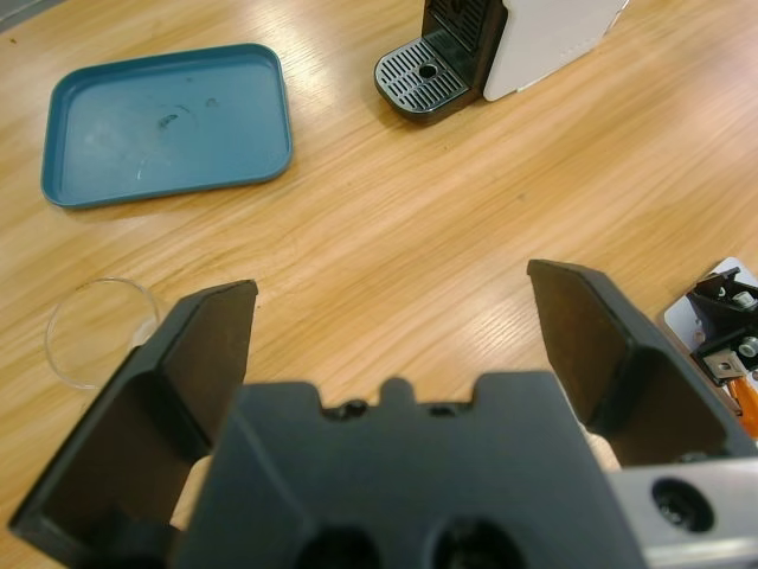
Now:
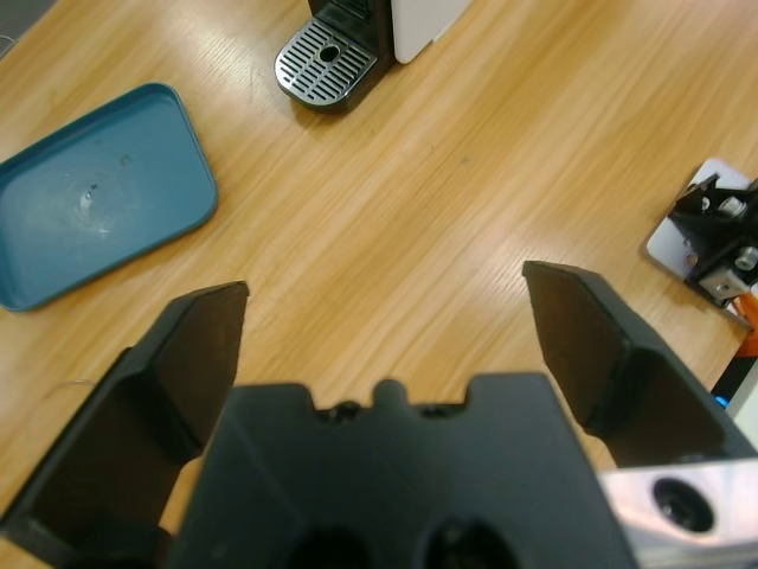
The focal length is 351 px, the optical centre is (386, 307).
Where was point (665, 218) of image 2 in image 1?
[683, 296]
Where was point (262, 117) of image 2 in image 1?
[349, 106]
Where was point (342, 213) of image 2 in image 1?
[400, 210]
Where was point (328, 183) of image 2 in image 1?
[394, 179]
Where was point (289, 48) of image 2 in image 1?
[394, 55]
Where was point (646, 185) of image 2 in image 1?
[672, 264]
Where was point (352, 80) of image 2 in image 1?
[442, 98]
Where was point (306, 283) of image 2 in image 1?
[350, 262]
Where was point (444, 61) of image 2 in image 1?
[522, 109]
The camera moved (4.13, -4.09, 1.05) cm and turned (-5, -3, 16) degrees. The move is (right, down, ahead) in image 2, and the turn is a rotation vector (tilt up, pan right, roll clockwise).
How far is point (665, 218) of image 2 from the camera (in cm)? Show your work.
Same point in image 1: (683, 296)
Lens distortion: small
Corrected for the turn = (683, 296) rotated by (5, 3, -16) degrees = (701, 175)
Shift in y = 175 − 218 = -43 px
Pixels from centre = 175 − 307 = -132 px
Depth = (focal length × move down − pixels from centre × move ahead) / shift = (351 × (-4.09) − (-132) × 1.05) / (-43) = (-1435.59 − (-138.6)) / (-43) = -1296.99 / (-43) = 30.2 cm
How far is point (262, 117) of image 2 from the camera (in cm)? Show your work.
Same point in image 1: (349, 106)
Lens distortion: small
Corrected for the turn = (349, 106) rotated by (5, 3, -16) degrees = (305, 82)
Shift in x = 305 − 262 = 43 px
Pixels from centre = 305 − 386 = -81 px
Depth = (focal length × move right − pixels from centre × move ahead) / shift = (351 × 4.13 − (-81) × 1.05) / 43 = (1449.63 − (-85.05)) / 43 = 1534.68 / 43 = 35.7 cm
